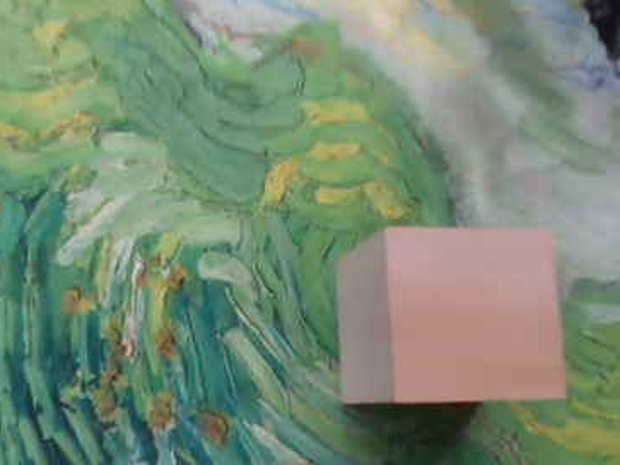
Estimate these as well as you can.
Prompt: Give your best guess for how wide the wooden block seen at (448, 305) is. Measure in cm.
Response: 7.9

